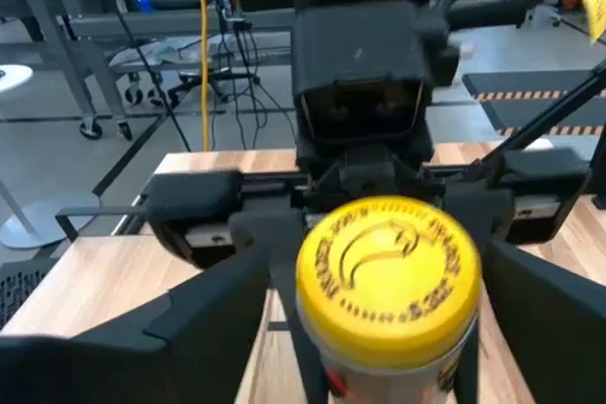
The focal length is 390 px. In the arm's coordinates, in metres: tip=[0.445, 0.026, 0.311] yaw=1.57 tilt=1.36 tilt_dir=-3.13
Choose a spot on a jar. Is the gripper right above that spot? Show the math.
Jar: at (388, 272)
Spot straight below the gripper: (381, 259)
Gap right in the picture ≈ 0.001 m
Gap up in the picture ≈ -0.010 m
Picture right, in the arm's axes = (cos(yaw), sin(yaw)) = (cos(1.57), sin(1.57)) = (0.001, 1.000)
Picture up, in the arm's axes = (-sin(yaw), cos(yaw)) = (-1.000, 0.001)
Move = gap right * picture right + gap up * picture up = 0.001 * (0.001, 1.000) + (-0.010) * (-1.000, 0.001) = (0.010, 0.001) m
Goal = tip + move = (0.445, 0.026) + (0.010, 0.001) = (0.455, 0.027) m
Length of the move = sqrt(0.010^2 + 0.001^2) = 0.010 m
Lined up (within 0.02 m)? 0.010 < 0.02, so yes
